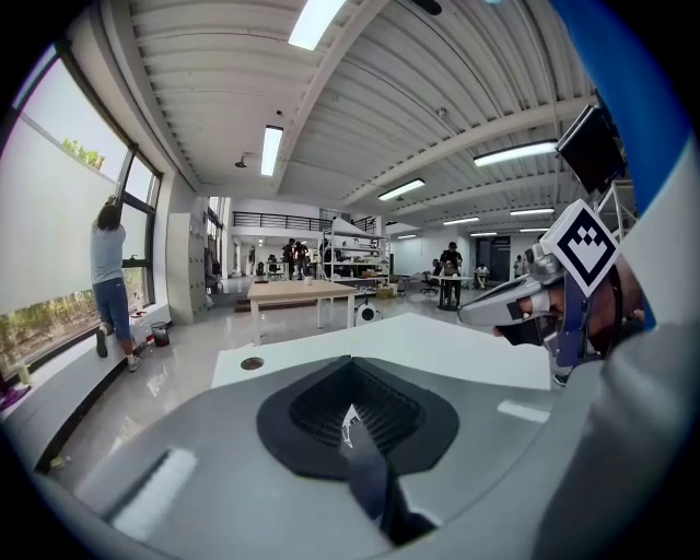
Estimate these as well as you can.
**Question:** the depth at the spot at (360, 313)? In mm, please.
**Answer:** 2318 millimetres

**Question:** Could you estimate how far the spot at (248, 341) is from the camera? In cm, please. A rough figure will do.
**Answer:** 187 centimetres

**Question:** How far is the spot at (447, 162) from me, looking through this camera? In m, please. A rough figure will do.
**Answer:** 2.30 metres

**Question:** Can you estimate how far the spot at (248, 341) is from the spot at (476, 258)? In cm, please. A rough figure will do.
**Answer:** 805 centimetres

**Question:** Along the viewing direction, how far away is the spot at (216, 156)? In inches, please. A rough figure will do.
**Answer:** 79 inches

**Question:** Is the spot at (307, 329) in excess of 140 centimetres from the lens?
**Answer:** yes

